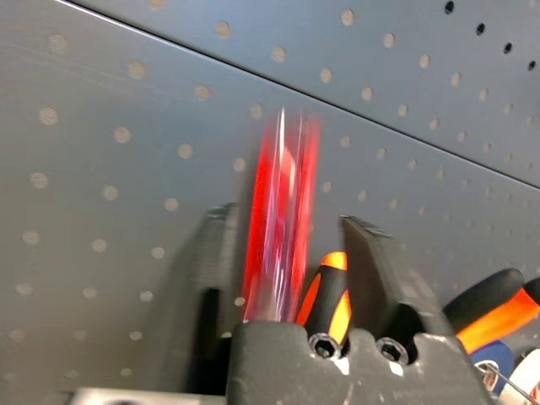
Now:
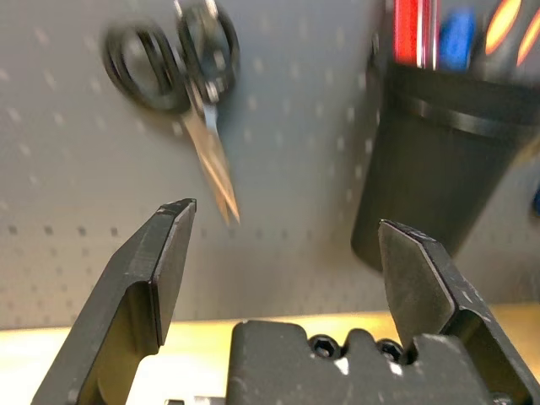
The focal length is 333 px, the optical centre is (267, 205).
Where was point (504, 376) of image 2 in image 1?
on the gripper
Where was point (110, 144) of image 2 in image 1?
out of view
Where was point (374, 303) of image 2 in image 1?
out of view
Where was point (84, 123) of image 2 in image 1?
out of view
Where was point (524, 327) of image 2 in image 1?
out of view
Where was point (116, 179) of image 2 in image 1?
out of view
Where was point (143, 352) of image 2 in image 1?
on the gripper
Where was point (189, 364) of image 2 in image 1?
out of view
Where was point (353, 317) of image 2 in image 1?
out of view
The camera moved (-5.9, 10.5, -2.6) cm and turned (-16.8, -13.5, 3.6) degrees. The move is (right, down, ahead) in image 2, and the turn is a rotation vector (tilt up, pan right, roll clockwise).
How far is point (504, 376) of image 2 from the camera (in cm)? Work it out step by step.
Match in image 1: it moves with the camera, so can't triangulate
Estimated depth ≈ 6.6 cm
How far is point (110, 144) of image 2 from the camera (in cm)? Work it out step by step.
Match in image 1: out of view, so can't triangulate
Estimated depth ≈ 22.1 cm
